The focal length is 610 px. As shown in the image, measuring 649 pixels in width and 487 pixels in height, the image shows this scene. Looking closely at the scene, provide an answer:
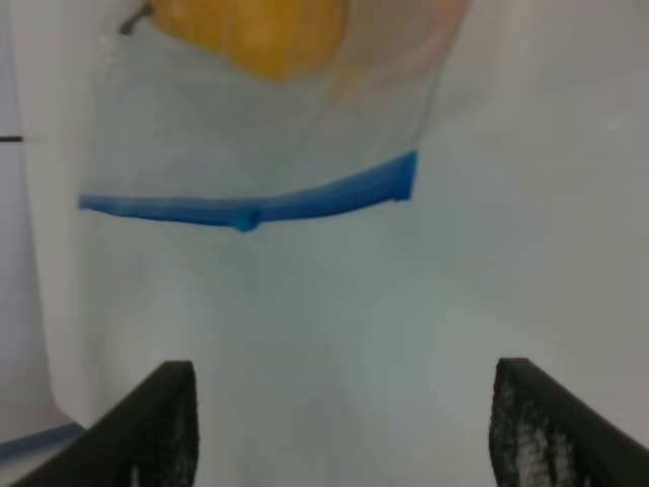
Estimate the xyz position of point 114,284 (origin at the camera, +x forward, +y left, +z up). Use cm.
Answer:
(52.8, 17.9, -3.2)

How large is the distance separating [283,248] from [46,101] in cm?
38.7

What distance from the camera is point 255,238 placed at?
14.17 inches

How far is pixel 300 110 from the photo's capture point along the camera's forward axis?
31.6 centimetres

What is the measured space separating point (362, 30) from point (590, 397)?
172mm

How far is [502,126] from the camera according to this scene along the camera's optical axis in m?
0.230

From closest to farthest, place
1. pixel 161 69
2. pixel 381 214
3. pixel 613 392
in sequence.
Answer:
pixel 613 392 → pixel 381 214 → pixel 161 69

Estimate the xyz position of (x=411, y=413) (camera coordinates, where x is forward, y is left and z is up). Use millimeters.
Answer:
(282, -41, -76)

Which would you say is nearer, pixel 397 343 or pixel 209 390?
pixel 397 343

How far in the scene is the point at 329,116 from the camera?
0.986 feet

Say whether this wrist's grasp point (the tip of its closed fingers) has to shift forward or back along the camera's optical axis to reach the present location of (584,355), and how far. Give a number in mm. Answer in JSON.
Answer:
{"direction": "forward", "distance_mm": 94}

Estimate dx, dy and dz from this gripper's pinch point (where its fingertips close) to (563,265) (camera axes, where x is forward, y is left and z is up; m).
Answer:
(0.098, -0.080, 0.024)

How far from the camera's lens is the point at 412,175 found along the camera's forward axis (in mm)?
265

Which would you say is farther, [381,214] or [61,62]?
[61,62]

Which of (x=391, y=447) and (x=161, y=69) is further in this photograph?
(x=161, y=69)

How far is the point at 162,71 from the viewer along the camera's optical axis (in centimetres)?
41.9

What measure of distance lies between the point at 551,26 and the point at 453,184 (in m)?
0.067

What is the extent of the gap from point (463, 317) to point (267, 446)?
18.1cm

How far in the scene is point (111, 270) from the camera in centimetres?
53.0

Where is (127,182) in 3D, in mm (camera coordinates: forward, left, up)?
(483, 153, 51)

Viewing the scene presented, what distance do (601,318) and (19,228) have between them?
2.235 feet

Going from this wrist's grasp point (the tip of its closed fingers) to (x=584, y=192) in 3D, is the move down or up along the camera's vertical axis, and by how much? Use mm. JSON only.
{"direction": "up", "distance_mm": 49}

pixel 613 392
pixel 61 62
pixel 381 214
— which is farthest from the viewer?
pixel 61 62

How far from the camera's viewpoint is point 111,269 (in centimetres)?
53.0

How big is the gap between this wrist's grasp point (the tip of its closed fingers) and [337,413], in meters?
0.210

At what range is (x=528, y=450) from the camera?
0.100 meters

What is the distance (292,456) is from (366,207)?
160mm
